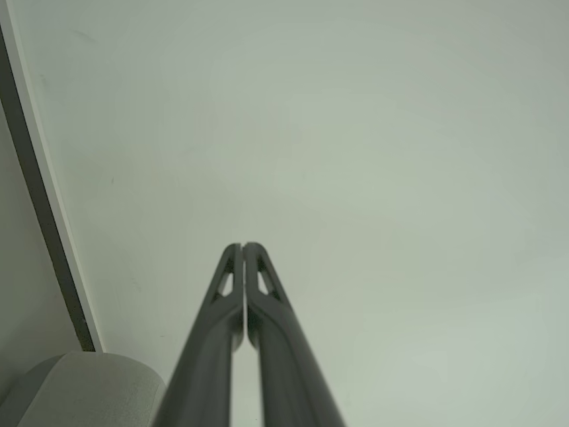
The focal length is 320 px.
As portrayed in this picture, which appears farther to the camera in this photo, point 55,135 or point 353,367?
point 353,367

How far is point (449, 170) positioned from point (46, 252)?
940mm

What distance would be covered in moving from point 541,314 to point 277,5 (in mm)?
1011

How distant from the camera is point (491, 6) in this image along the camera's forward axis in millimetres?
588

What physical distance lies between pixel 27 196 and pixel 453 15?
90.6 cm

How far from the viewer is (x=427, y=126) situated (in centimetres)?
67.3

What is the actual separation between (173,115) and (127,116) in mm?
93

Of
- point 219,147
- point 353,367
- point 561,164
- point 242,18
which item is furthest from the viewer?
point 353,367

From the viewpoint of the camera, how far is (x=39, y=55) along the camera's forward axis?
1.754 ft

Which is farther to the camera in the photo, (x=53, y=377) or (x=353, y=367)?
(x=353, y=367)

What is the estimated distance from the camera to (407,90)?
639 millimetres

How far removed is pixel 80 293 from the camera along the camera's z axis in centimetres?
77.0

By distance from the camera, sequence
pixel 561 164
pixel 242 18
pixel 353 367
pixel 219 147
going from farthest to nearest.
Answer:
pixel 353 367, pixel 561 164, pixel 219 147, pixel 242 18

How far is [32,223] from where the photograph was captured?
65.8 cm

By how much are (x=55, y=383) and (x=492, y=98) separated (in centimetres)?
100.6

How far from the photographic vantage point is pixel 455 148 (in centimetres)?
69.8

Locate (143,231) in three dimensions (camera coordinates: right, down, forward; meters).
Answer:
(-0.331, 0.041, 0.719)

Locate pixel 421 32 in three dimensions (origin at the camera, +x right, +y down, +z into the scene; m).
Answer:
(0.235, -0.313, 0.598)

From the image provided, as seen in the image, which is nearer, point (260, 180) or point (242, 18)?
point (242, 18)

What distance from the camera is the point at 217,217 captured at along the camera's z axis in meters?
0.723

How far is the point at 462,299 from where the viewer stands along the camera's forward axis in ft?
2.898

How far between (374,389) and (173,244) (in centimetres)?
79.7

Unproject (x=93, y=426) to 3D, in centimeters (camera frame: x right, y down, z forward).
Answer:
(-33.3, 37.6, 50.0)
